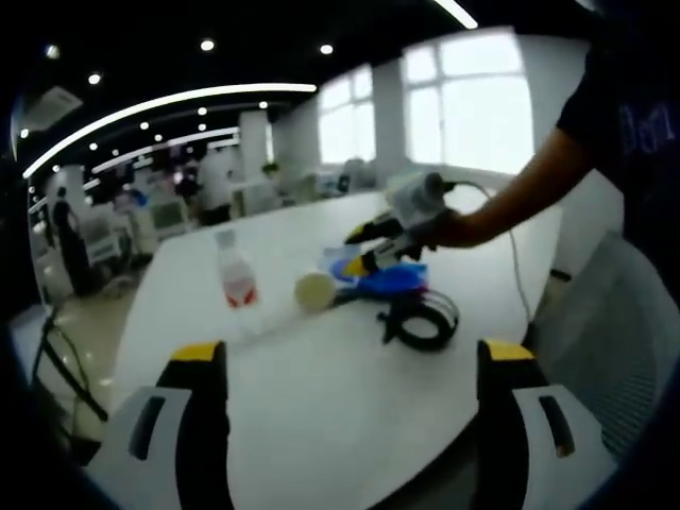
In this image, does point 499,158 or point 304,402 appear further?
point 499,158

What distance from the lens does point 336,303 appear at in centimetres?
40.6

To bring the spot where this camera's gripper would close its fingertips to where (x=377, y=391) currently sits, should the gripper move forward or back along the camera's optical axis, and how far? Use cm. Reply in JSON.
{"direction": "forward", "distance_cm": 10.6}

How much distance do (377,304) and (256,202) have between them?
304.7cm

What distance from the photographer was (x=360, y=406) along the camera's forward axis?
212 mm

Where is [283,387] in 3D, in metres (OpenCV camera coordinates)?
(-0.082, 0.173, 0.237)

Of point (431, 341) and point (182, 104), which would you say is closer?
point (431, 341)

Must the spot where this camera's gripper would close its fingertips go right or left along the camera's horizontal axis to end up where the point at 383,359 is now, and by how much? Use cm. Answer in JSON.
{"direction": "right", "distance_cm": 5.0}

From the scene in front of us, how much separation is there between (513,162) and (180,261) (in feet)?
9.069

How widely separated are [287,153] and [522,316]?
657.3 centimetres

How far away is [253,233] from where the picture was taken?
2.753 feet

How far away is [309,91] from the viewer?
4362 mm

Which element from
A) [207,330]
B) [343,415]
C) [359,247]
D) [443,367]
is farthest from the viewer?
[359,247]

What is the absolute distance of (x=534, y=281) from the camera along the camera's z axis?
39.6cm

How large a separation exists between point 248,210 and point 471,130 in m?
3.100

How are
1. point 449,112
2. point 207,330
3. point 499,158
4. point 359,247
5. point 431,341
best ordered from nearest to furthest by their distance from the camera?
point 431,341, point 207,330, point 359,247, point 499,158, point 449,112

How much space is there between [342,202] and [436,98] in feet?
7.332

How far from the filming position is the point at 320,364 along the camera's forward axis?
274mm

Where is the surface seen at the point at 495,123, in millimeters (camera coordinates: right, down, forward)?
(1606, -1365, 1790)

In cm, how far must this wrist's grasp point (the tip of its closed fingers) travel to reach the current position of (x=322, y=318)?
25.6

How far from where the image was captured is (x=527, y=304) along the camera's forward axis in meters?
0.330

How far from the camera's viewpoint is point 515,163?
1764 mm

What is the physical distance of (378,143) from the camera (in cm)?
327.4

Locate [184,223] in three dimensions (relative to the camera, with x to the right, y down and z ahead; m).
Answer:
(-1.730, -0.270, 1.921)

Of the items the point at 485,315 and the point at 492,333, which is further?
the point at 485,315

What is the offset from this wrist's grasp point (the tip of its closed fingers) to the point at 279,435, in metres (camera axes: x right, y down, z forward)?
(-0.071, 0.149, 0.049)

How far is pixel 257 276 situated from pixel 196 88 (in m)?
4.573
